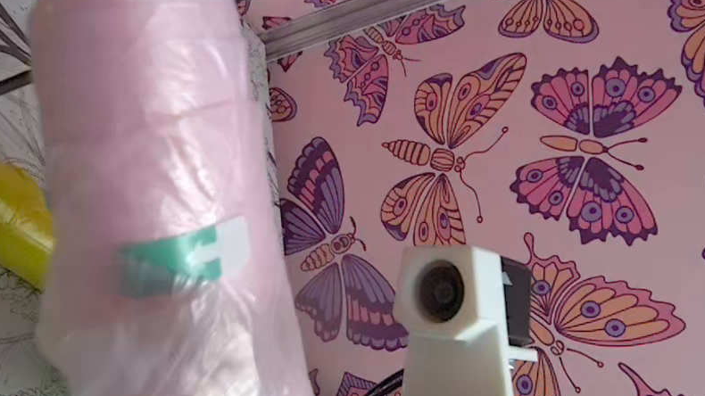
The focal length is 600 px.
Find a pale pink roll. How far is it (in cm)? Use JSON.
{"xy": [169, 251], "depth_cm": 11.7}
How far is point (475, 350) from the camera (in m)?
0.21
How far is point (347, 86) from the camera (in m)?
0.96
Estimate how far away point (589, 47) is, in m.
0.81
